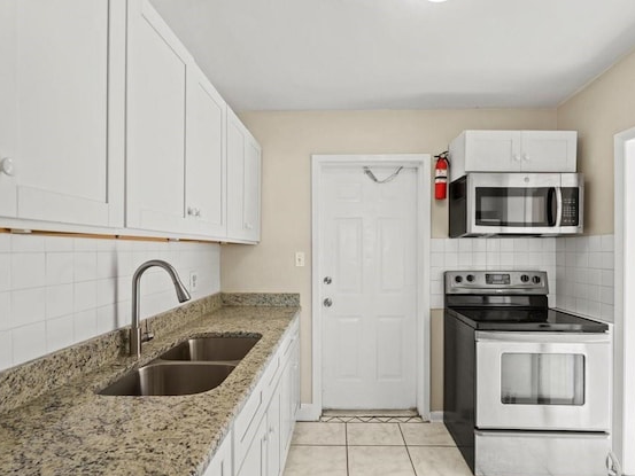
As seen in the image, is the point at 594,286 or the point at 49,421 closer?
the point at 49,421

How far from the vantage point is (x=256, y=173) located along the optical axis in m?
3.32

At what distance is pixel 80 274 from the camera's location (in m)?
1.71

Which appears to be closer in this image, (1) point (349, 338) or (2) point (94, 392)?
(2) point (94, 392)

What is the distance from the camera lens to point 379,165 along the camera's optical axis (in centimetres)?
353

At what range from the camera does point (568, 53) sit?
243cm

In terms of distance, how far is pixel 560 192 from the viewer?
2861 millimetres

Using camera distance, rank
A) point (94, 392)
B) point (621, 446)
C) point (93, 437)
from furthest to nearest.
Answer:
point (621, 446) → point (94, 392) → point (93, 437)

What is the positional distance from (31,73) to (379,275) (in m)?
2.94

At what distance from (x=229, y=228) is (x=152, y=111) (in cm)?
110

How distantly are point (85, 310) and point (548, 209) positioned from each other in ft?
8.75

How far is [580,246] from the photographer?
117 inches

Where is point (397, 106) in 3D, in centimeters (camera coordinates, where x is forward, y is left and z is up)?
(335, -60, 98)

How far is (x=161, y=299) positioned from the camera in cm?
243

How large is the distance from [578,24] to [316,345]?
2611 mm

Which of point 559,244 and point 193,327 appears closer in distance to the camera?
point 193,327

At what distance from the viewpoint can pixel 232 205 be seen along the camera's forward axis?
2580 mm

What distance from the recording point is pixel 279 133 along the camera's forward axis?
11.5 ft

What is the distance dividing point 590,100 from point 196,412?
295cm

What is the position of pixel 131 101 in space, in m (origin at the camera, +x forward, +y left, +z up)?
(1.31, 0.53, 0.39)

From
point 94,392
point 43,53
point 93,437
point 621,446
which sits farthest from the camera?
point 621,446

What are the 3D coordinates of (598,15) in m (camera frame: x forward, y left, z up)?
(2.03, -1.29, 1.02)

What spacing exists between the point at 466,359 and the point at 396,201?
4.37 feet
